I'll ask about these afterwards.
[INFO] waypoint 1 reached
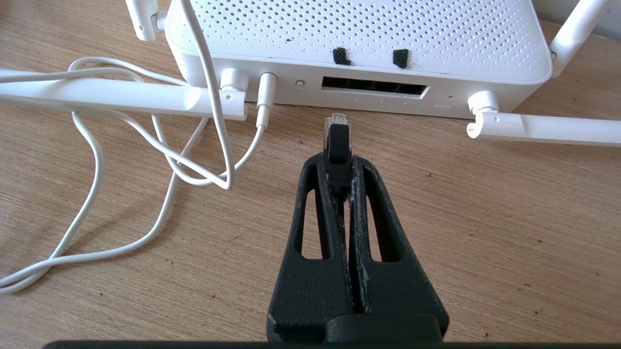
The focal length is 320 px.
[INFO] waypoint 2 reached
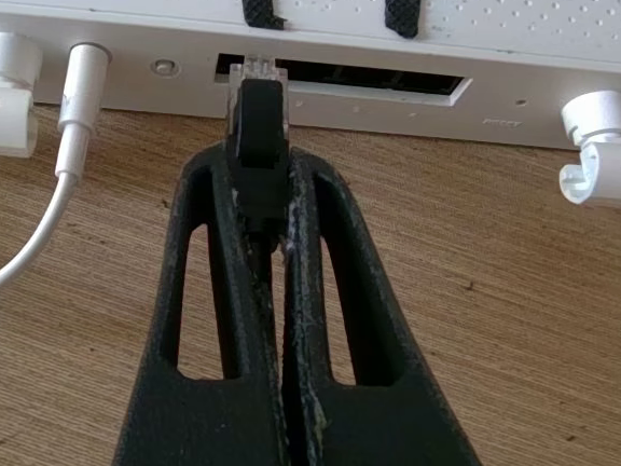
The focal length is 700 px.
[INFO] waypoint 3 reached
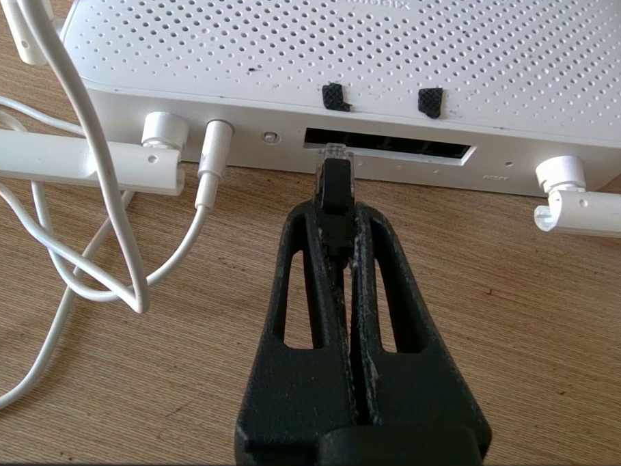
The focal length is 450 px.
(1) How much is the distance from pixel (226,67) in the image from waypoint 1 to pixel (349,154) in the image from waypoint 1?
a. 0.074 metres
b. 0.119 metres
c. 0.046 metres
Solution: a
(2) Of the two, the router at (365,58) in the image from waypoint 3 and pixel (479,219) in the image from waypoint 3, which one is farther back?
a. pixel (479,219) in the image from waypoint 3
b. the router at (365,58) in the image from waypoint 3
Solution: a
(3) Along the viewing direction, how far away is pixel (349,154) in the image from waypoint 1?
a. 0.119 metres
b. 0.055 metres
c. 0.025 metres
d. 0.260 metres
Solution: a
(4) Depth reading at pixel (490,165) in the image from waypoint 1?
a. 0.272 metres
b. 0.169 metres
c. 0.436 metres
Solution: b
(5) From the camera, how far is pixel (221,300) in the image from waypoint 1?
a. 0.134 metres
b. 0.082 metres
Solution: a
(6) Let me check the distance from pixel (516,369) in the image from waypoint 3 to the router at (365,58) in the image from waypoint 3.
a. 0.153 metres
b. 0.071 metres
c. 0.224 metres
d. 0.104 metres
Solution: d
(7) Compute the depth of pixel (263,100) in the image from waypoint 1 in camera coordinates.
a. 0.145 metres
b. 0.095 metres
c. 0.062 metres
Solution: a
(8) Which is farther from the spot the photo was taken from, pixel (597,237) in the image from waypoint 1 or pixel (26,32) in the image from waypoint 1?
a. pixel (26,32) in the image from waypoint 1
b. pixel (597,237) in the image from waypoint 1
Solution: a
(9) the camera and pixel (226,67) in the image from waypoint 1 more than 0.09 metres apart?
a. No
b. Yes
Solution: b
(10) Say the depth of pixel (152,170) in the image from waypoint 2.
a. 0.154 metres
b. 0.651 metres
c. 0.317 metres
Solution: a
